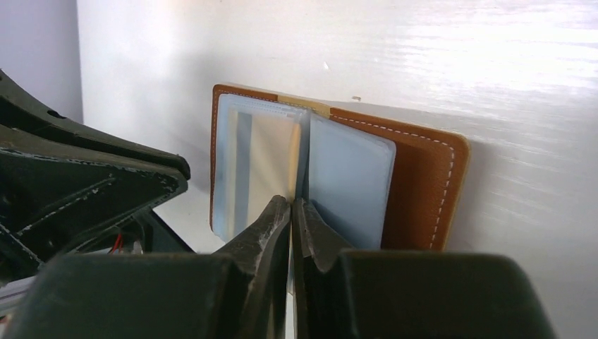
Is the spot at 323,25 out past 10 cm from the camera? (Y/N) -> Y.
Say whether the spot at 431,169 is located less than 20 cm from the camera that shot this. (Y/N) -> Y.
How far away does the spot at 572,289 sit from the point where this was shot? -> 8.5 cm.
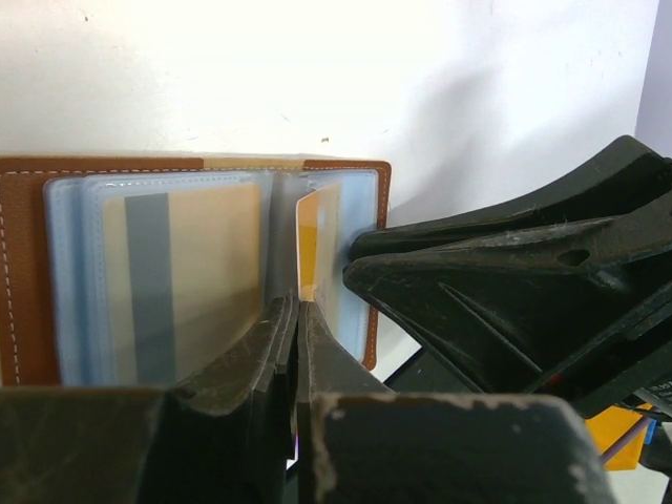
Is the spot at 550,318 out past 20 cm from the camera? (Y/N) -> N.
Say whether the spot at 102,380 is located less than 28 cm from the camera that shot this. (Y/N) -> Y.
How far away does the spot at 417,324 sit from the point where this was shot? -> 18.4 cm.
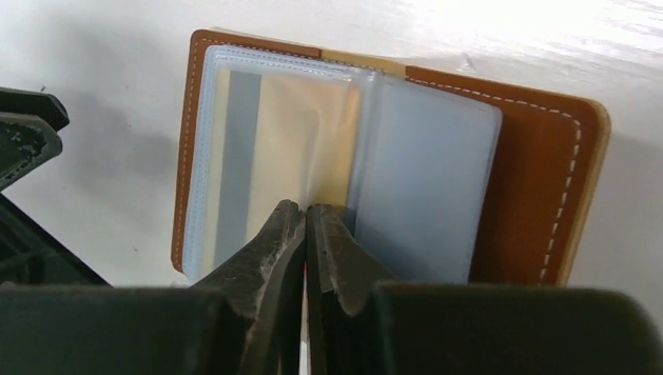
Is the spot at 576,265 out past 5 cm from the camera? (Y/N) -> Y.
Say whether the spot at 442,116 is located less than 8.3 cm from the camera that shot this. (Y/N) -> N.
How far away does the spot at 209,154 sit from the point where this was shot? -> 16.9 cm.
